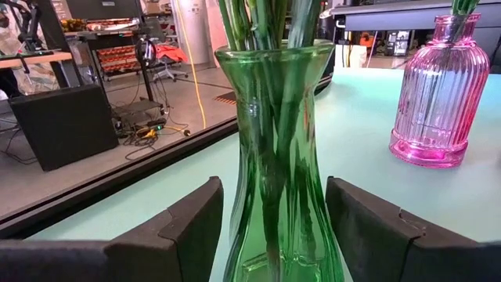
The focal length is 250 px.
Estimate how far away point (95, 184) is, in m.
0.22
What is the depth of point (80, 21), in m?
2.35
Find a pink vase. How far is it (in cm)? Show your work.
Position in the image: (446, 74)
Endpoints: (419, 164), (462, 16)
Size in the image = √((462 - 419)² + (164 - 16)²) = 154 px
Physical size ≈ 12.5 cm
Depth = focal length × physical size / size in the image = 250 × 12.5 / 154 = 20.3 cm
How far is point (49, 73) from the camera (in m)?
2.33
